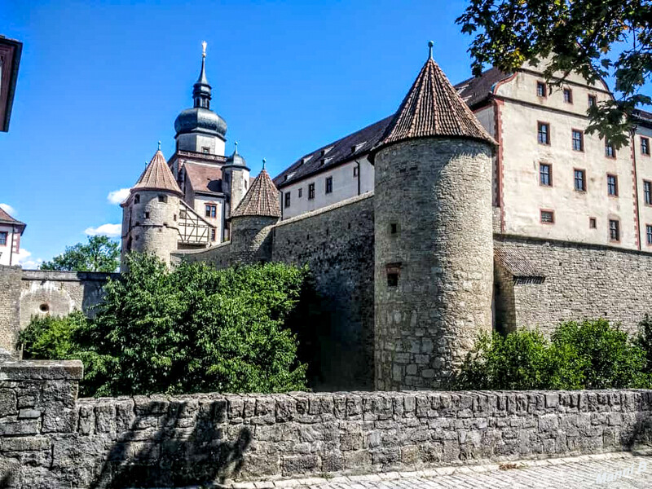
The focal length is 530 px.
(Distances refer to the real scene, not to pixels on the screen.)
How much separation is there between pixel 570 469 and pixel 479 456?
1.29 m

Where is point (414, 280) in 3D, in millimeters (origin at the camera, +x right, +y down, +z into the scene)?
(2375, 974, 14250)

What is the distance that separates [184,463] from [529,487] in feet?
13.4

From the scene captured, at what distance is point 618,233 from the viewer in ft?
87.0

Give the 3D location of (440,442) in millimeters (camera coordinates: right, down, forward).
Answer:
(1544, 2675, 7152)

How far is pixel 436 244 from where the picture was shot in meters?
14.2

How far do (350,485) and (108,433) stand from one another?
2780mm

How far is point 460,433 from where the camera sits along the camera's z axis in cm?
728

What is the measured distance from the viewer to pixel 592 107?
22.4 feet

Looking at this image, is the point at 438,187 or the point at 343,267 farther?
the point at 343,267

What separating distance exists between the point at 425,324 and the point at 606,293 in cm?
1013

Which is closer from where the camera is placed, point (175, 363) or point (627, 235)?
point (175, 363)

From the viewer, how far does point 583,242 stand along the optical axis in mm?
19672

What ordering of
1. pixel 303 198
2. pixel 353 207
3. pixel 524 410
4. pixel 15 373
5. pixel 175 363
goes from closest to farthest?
pixel 15 373
pixel 524 410
pixel 175 363
pixel 353 207
pixel 303 198

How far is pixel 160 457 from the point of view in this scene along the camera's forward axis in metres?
5.79

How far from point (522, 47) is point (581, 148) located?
19.8 m

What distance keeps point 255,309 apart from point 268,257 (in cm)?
812

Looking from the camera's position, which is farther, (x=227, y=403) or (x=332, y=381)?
(x=332, y=381)

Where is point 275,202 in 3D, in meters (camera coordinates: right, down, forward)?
(-2.40, -1.97, 24.95)

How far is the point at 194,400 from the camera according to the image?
19.9 ft

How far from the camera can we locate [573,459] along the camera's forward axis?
7918 mm

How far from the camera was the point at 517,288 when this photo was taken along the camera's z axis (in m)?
16.1

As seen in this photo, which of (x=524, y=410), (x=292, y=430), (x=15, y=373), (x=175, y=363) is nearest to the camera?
(x=15, y=373)
